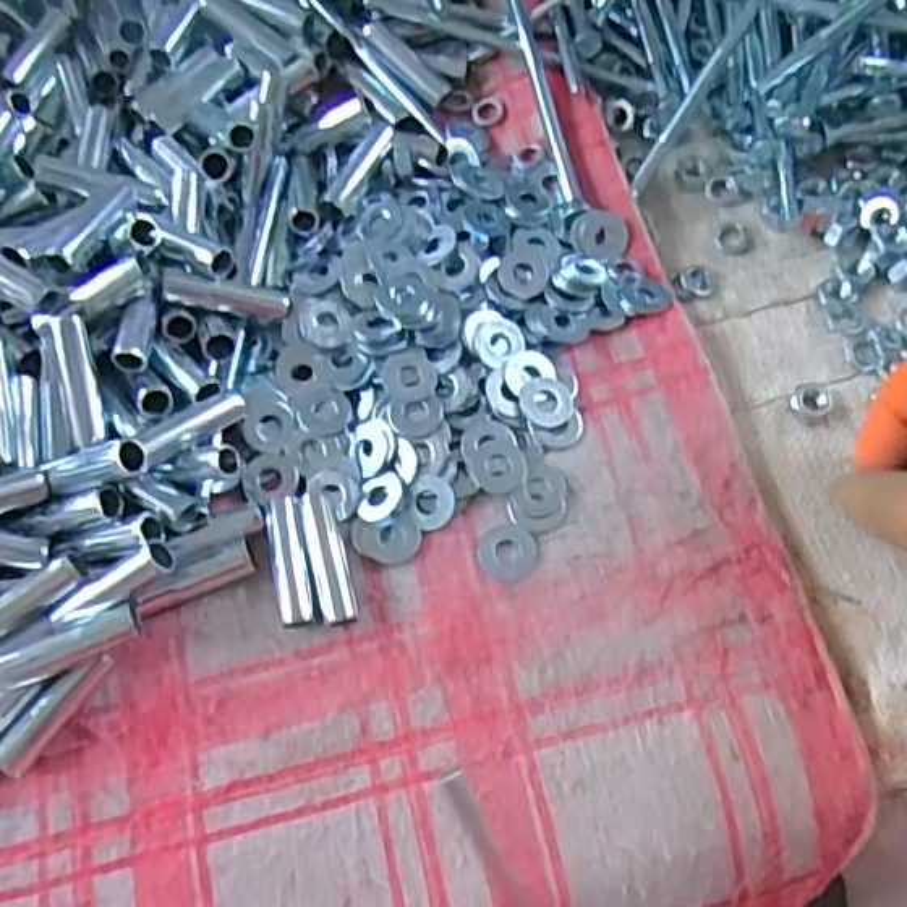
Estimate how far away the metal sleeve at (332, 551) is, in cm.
29.7
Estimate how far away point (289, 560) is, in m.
0.293
